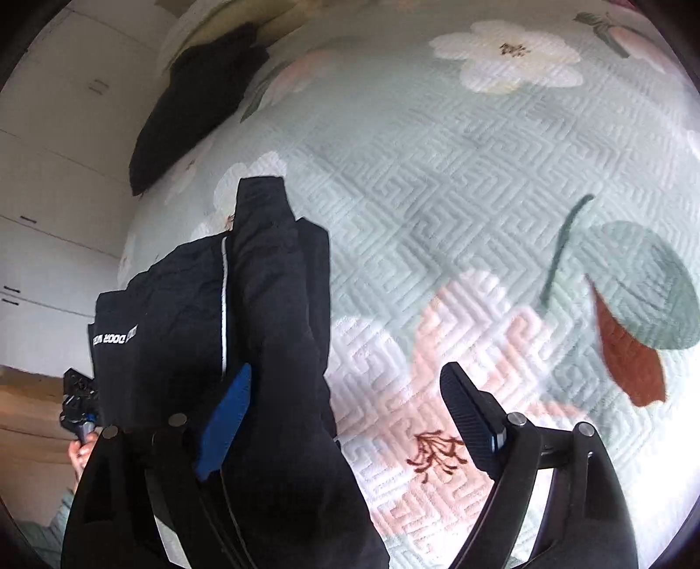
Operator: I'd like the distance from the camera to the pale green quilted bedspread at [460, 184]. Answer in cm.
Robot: 16.8 cm
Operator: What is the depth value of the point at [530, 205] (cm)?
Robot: 14.2 cm
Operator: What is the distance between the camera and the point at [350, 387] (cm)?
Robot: 16.4 cm
